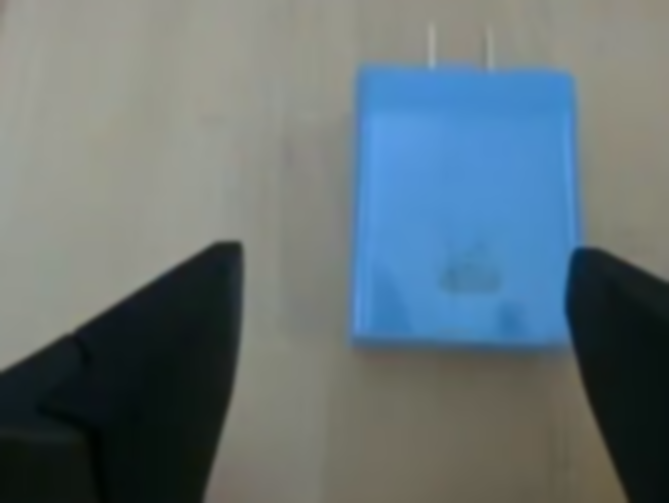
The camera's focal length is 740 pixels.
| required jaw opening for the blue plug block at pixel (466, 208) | 44 mm |
